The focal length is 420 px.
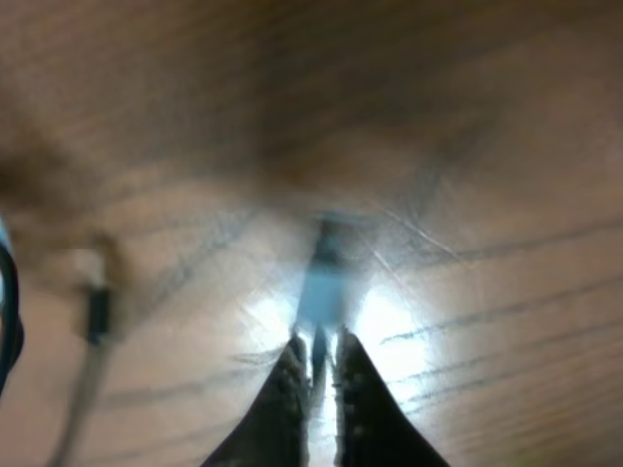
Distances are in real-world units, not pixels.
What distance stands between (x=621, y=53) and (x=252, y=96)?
0.12 metres

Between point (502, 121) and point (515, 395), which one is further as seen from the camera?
point (515, 395)

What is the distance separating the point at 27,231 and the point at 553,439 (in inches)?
8.46

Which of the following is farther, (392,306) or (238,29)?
(392,306)

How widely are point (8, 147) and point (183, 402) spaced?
0.11 meters

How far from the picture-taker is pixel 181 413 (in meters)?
0.17

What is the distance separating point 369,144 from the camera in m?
0.14

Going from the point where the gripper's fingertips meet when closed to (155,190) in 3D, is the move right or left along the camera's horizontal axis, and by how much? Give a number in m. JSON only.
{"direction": "left", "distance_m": 0.055}

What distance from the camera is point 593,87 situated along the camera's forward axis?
0.434 ft

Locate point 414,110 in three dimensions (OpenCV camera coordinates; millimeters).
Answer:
(34, -40, 136)

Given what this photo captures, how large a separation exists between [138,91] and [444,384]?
0.15m

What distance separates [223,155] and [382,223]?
59 millimetres

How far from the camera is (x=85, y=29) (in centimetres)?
13.5

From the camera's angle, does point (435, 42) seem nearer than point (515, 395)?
Yes

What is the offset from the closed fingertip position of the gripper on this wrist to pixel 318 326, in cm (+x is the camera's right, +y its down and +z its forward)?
(0.3, 0.0, 6.1)

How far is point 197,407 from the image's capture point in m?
0.17

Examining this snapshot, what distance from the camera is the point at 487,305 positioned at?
0.497ft

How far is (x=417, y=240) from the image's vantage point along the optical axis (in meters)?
0.15

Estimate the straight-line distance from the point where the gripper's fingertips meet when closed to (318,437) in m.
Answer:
0.09

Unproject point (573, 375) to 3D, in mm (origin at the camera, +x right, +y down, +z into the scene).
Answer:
(98, 53, 157)

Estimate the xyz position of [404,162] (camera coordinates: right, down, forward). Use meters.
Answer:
(0.031, -0.024, 0.141)

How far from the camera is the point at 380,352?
0.518 ft

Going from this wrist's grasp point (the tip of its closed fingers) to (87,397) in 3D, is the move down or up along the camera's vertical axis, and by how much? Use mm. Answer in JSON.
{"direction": "down", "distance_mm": 32}

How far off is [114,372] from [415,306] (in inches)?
4.70

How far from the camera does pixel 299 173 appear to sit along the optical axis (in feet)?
0.47
